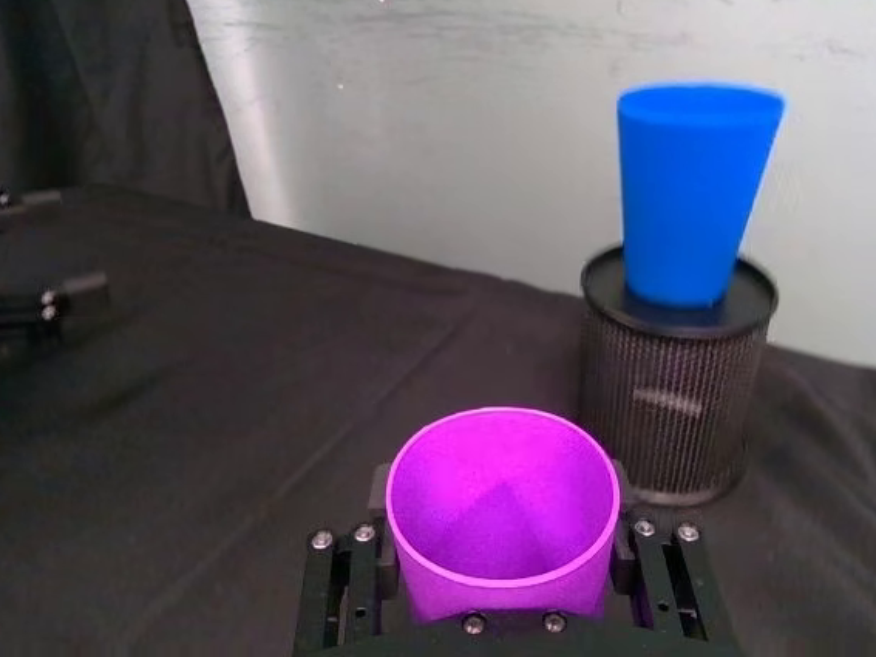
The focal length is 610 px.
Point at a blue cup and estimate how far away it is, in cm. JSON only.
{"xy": [694, 139], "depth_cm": 21.6}
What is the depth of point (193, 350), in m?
0.416
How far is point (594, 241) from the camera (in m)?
0.751
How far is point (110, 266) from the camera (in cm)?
53.5
